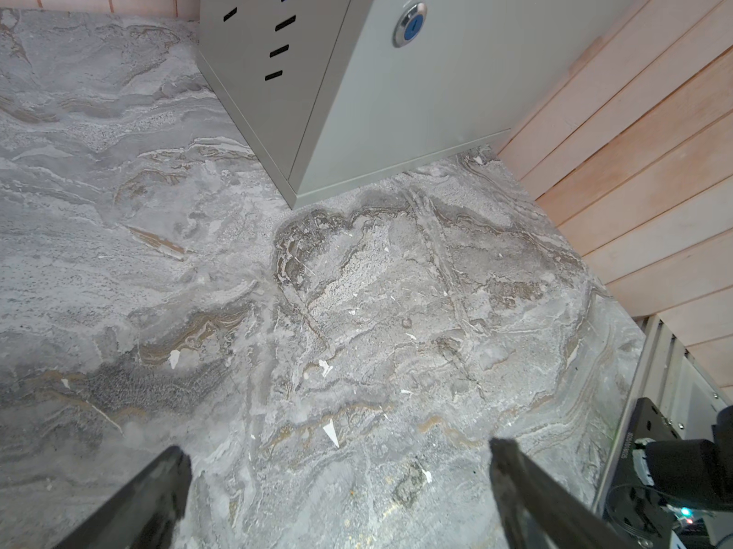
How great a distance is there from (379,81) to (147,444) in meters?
0.297

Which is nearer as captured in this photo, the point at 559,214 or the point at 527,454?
the point at 527,454

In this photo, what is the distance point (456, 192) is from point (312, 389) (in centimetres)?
36.5

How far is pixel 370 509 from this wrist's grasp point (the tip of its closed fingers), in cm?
18.2

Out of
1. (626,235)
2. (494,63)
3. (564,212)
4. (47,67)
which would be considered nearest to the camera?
(47,67)

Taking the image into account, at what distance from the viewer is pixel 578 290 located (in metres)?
0.526

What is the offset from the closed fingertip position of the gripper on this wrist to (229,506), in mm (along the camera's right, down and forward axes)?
(-80, 90, 99)

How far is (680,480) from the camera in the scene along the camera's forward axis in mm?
350

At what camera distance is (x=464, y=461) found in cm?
28.9

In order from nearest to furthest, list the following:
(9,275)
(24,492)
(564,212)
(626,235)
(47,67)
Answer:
(24,492) → (9,275) → (47,67) → (626,235) → (564,212)

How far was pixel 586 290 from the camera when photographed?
1.762ft

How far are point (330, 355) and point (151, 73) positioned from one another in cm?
34.1

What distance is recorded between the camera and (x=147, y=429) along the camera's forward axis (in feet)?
0.613

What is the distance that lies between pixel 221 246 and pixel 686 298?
746mm

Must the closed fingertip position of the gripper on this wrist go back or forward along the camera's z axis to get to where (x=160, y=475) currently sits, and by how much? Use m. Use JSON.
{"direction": "back", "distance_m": 0.019}

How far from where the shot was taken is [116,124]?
27.2cm

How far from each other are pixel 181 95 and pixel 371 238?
10.06 inches

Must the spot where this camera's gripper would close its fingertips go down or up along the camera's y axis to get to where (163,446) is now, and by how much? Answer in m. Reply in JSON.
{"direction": "down", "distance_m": 0.053}

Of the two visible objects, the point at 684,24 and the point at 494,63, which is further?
the point at 684,24

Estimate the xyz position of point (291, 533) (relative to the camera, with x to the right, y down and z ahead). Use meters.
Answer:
(-0.052, 0.165, 0.201)

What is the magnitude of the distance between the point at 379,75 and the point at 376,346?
217 mm

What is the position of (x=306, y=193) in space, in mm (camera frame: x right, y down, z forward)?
(-64, -78, 317)

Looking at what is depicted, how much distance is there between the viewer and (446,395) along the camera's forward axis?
31.2 cm

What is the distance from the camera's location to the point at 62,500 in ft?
0.508

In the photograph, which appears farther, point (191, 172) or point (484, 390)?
point (484, 390)

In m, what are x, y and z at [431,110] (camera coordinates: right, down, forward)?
(0.070, -0.169, 0.355)

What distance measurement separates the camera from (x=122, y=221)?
23.6cm
